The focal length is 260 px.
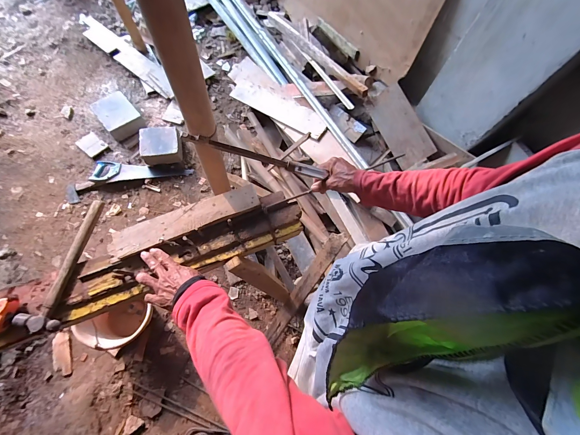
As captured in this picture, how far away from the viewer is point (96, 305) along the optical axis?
54.6 cm

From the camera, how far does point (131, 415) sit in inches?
45.63

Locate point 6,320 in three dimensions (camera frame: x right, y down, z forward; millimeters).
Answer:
(-540, 195, 500)

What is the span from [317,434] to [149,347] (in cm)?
136.5

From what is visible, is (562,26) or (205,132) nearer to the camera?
(205,132)

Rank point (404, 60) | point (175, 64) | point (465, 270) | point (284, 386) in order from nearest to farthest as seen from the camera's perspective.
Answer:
point (465, 270)
point (284, 386)
point (175, 64)
point (404, 60)

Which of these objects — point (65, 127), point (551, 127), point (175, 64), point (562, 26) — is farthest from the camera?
point (65, 127)

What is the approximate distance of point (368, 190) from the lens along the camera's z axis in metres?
0.558

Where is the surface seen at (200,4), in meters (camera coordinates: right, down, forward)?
(-0.765, -1.823, 2.251)

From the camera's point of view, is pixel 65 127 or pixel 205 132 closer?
pixel 205 132

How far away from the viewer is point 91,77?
6.454ft

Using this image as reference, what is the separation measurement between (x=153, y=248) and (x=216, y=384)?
35.6 centimetres

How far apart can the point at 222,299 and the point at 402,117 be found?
1.335 meters

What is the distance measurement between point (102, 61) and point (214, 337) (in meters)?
2.553

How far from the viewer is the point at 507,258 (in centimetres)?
9.7

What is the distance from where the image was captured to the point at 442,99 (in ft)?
4.171

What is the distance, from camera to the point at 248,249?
1.995 feet

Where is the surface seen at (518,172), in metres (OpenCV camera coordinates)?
(0.307, -0.060, 0.352)

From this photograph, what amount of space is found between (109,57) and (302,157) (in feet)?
5.922

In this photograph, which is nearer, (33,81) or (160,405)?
(160,405)

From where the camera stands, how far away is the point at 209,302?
43.6cm

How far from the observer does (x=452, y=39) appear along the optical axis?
4.380 feet

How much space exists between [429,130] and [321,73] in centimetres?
76.9
